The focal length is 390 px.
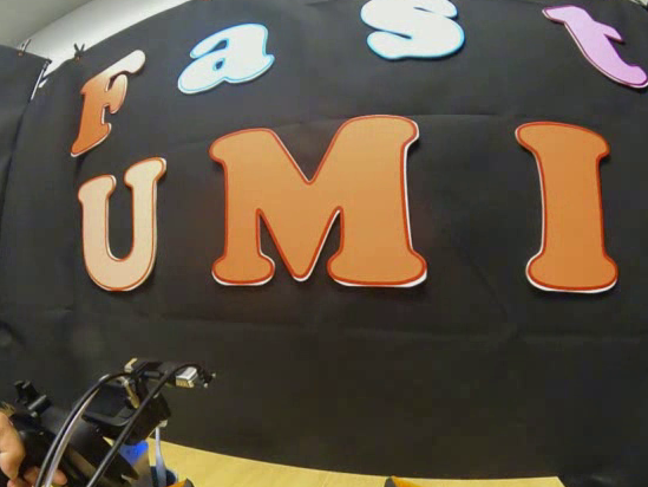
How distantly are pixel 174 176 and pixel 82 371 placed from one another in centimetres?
58.4

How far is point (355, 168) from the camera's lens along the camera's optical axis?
56.9 cm

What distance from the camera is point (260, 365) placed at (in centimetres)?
60.6

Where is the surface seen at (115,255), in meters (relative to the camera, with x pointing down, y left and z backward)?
(0.011, 0.454, -0.737)

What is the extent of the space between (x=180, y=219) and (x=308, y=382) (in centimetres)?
41.2

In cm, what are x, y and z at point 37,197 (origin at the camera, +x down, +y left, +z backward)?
(-20.0, 78.6, -83.3)

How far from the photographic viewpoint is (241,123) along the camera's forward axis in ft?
2.151

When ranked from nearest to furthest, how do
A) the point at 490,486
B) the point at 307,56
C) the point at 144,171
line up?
the point at 490,486 → the point at 307,56 → the point at 144,171

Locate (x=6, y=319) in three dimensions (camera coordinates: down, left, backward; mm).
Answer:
(191, 921, -788)

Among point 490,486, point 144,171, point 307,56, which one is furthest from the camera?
point 144,171

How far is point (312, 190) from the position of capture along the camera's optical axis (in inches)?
23.13

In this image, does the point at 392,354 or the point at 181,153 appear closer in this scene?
the point at 392,354

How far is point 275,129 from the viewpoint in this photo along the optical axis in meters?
0.628

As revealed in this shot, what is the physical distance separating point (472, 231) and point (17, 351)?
1.164 m

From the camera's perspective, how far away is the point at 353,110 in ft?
1.932

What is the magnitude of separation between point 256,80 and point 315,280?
45.1 centimetres

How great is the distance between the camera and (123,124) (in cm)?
77.4

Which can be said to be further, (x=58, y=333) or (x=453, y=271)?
(x=58, y=333)

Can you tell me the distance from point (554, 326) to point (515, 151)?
29.3 cm

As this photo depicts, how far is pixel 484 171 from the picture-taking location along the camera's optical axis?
1.685 feet

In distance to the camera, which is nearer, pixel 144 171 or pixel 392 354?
pixel 392 354

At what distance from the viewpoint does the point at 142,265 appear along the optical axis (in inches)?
27.73

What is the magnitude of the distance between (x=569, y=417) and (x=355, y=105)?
25.89 inches
